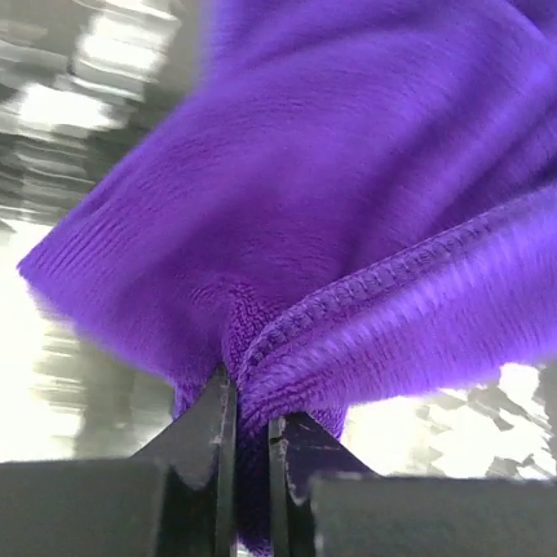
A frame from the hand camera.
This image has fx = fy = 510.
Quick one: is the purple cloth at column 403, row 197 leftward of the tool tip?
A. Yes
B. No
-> B
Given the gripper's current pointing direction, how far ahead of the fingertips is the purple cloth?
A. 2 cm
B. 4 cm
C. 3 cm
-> B
